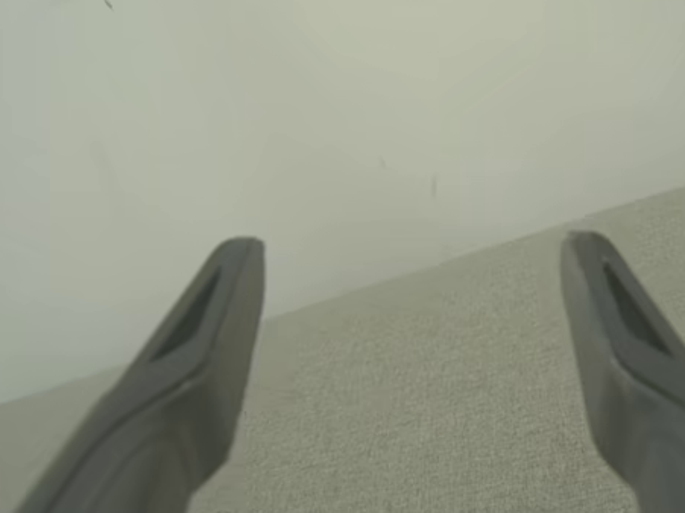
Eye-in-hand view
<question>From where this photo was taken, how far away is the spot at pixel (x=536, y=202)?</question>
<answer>632 mm</answer>
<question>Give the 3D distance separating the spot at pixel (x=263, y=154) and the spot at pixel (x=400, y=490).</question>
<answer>406 mm</answer>
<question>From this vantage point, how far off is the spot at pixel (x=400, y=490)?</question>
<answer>323 mm</answer>
